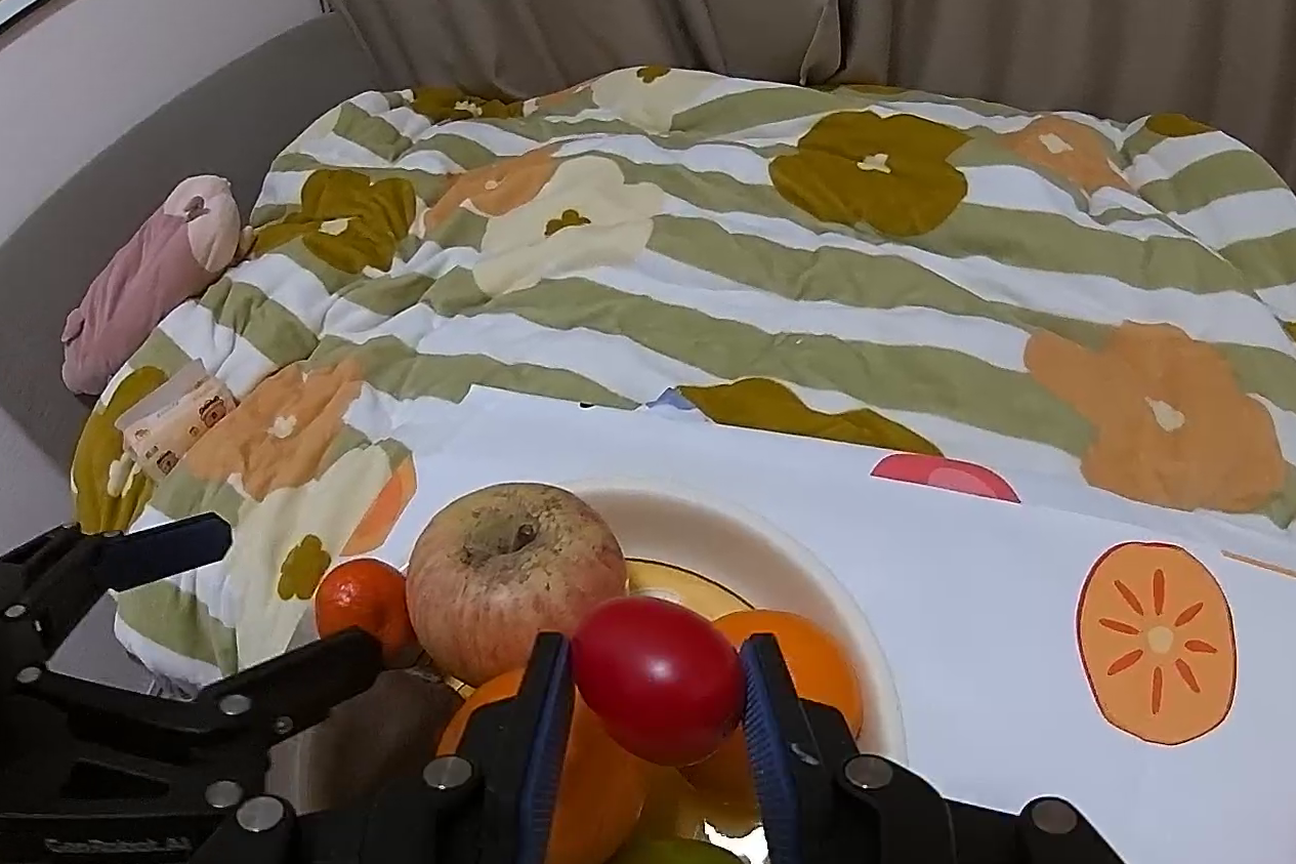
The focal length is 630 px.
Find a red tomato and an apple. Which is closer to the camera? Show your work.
Red tomato: at (651, 663), depth ≈ 10.6 cm
Apple: at (508, 562), depth ≈ 17.7 cm
Compare the depths: 10.6 < 17.7
Closer to the camera: red tomato
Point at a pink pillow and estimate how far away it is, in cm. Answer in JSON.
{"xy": [184, 247], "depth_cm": 68.2}
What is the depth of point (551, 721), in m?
0.09
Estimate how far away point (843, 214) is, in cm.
67.0
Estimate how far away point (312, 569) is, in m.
0.54
